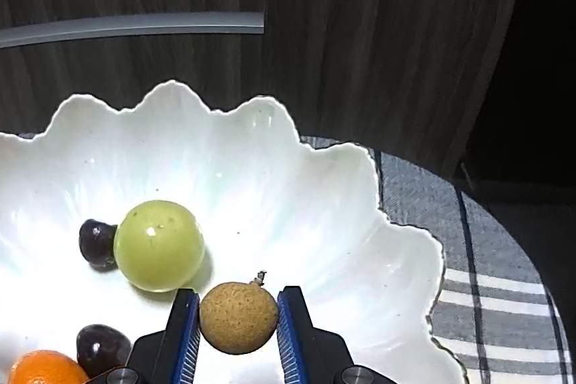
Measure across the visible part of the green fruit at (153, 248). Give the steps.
Real size ≈ 4.8 cm
Edge pixels: (116, 263), (201, 230)
Size in pixels = sqrt((201 - 116)^2 + (263 - 230)^2) = 91 px
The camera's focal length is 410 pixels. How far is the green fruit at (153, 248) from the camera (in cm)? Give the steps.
Depth = focal length * real size / size in pixels = 410 * 4.8 / 91 = 21.6 cm
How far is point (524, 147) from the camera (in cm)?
51.3
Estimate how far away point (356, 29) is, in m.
0.610
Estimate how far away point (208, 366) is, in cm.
19.4
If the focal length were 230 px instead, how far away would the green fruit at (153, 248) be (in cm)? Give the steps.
Depth = focal length * real size / size in pixels = 230 * 4.8 / 91 = 12.1 cm
